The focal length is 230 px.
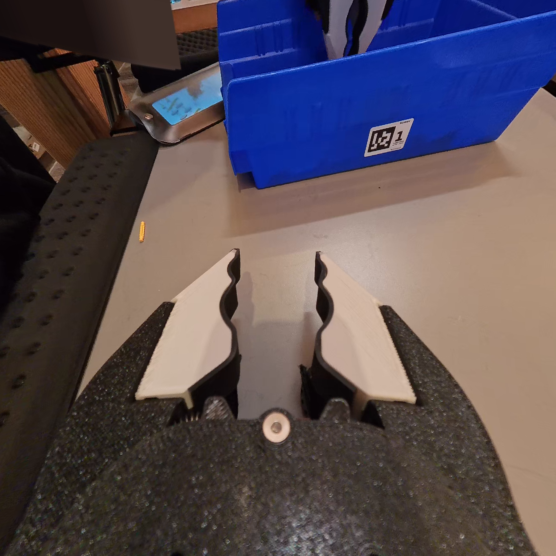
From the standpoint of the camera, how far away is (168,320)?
8.4cm

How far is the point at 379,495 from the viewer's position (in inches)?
1.66

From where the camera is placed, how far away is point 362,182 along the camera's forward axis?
0.24 metres

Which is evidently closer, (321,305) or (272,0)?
(321,305)

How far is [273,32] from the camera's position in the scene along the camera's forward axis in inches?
11.38

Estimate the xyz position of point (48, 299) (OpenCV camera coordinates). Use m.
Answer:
(-0.184, 0.017, 0.187)

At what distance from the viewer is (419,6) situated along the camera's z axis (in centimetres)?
29.0

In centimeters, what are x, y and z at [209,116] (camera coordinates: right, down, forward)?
(-9.8, -23.1, 33.3)

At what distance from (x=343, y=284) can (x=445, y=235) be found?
0.512 feet

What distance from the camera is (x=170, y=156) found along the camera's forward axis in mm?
306

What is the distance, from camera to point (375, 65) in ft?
0.55

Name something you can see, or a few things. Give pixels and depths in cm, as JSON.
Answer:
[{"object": "blue screen", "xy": [183, 105], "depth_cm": 33.0}, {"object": "grey table", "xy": [391, 270], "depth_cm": 19.1}, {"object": "code sticker", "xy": [388, 137], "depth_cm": 22.4}, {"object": "small orange rod", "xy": [142, 231], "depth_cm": 23.9}, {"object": "black perforated foam mat", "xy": [60, 270], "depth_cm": 20.0}]

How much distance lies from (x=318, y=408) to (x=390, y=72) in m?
0.24

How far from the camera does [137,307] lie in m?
0.20

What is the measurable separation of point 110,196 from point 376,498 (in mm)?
308

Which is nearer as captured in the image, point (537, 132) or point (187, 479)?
point (187, 479)

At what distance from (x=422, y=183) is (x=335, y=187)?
0.09 metres

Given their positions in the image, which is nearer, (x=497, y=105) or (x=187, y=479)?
(x=187, y=479)
